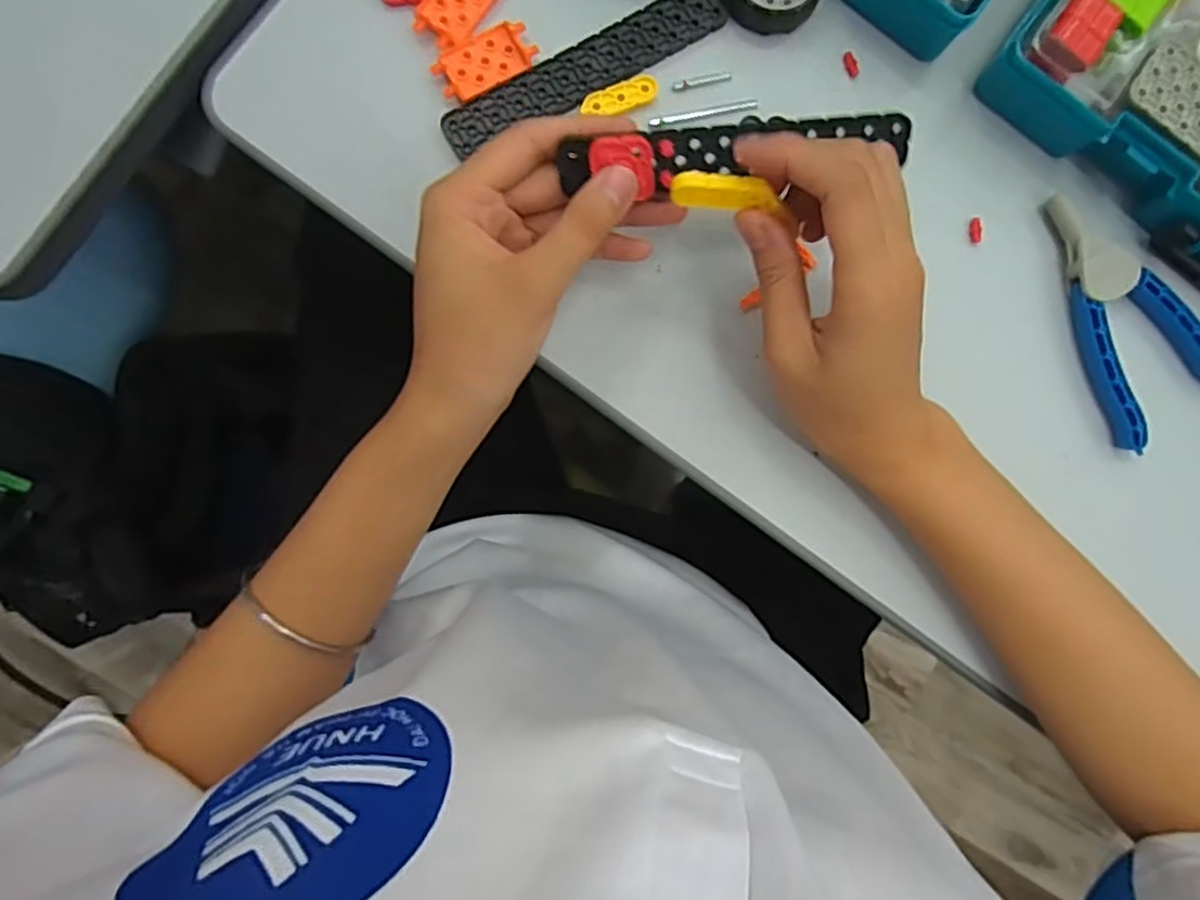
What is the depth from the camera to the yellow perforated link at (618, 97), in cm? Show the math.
Edge pixels: (580, 113), (658, 83)
Actual size across the line of sight ≈ 4.0 cm
Size in pixels = √((658 − 580)² + (113 − 83)²) = 84 px
Focal length ≈ 710 px
Distance = focal length × actual size ÷ size in pixels = 710 × 4.0 ÷ 84 = 33.8 cm
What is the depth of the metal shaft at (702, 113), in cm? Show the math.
Edge pixels: (646, 124), (758, 104)
Actual size across the line of sight ≈ 5.6 cm
Size in pixels = √((758 − 646)² + (124 − 104)²) = 114 px
Distance = focal length × actual size ÷ size in pixels = 710 × 5.6 ÷ 114 = 34.9 cm
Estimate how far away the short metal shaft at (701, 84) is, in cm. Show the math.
Edge pixels: (670, 88), (731, 74)
Actual size across the line of sight ≈ 3.1 cm
Size in pixels = √((731 − 670)² + (88 − 74)²) = 63 px
Distance = focal length × actual size ÷ size in pixels = 710 × 3.1 ÷ 63 = 34.9 cm
